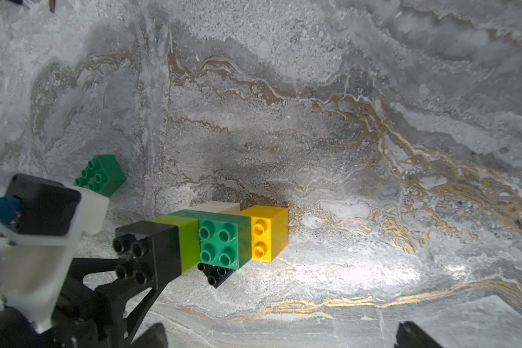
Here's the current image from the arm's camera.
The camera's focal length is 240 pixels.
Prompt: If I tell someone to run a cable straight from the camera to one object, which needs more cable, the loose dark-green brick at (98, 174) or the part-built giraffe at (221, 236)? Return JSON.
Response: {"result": "the loose dark-green brick"}

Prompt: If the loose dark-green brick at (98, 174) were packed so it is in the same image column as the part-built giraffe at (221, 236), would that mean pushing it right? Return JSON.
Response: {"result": "yes"}

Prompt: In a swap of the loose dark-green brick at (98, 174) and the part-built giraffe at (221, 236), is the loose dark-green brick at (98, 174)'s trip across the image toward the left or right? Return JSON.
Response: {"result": "right"}

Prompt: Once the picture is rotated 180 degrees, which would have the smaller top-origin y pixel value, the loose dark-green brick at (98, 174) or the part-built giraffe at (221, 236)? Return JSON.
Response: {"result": "the part-built giraffe"}

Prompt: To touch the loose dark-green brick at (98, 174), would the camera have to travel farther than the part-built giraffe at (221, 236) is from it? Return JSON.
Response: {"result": "yes"}

